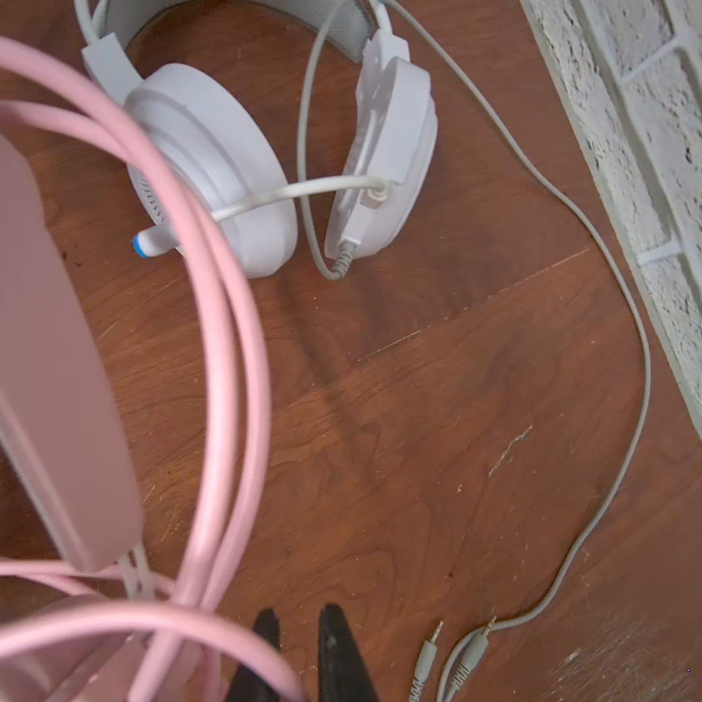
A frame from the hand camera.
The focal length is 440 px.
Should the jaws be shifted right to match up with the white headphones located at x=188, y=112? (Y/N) N
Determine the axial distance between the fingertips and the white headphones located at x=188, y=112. 14 centimetres.
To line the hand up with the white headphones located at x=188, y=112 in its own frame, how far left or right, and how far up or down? Left: 4 centimetres; up: 10 centimetres.
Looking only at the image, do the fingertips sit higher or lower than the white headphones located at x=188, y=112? Lower.
